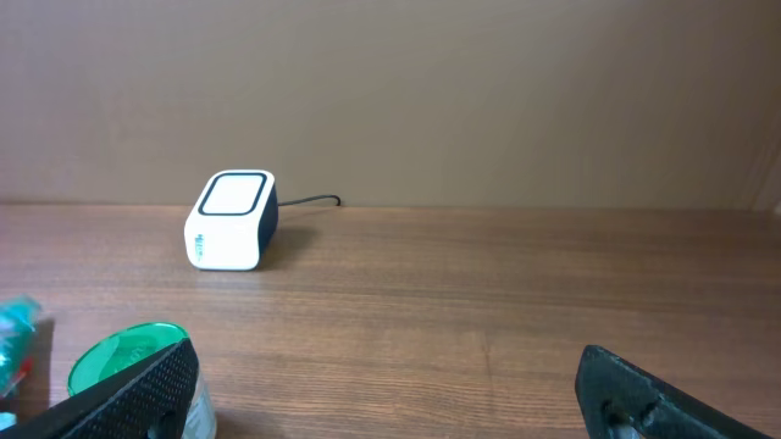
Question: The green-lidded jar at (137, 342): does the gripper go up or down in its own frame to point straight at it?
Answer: down

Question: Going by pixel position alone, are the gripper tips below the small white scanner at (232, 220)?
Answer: yes

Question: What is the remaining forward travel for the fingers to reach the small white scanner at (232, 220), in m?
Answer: 0.349

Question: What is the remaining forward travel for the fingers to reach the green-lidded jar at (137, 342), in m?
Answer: 0.122

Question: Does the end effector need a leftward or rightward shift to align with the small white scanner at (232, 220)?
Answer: left

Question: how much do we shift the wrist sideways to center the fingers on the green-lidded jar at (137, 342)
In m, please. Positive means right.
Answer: -0.160

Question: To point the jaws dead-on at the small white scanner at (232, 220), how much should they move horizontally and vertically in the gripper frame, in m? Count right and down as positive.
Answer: [-0.184, 0.124]

